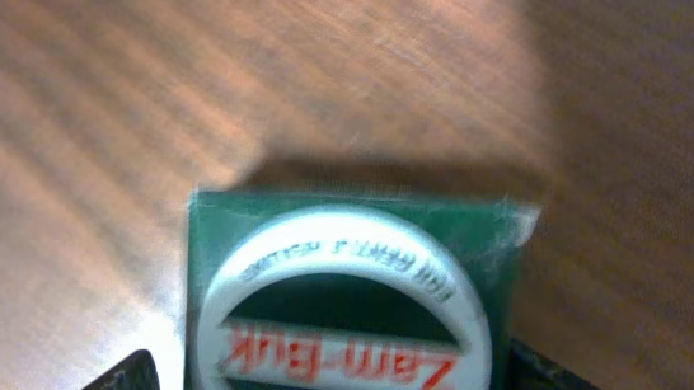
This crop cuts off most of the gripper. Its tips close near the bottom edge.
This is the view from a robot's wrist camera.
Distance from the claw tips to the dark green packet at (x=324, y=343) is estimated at 2.2 centimeters.
